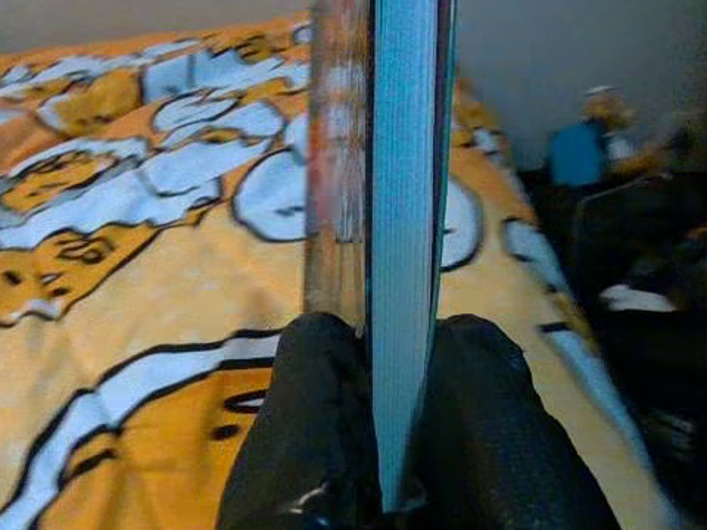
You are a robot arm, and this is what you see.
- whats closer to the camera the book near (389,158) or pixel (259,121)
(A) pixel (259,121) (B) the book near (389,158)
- B
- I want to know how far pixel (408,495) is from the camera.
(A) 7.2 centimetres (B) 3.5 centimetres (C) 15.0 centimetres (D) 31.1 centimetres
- A
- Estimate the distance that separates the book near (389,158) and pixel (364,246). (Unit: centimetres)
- 1.1 centimetres
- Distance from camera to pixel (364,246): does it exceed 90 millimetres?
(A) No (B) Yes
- A
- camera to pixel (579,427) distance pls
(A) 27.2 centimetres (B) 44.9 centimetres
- A
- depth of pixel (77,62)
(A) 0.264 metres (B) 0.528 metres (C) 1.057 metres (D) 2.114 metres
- C
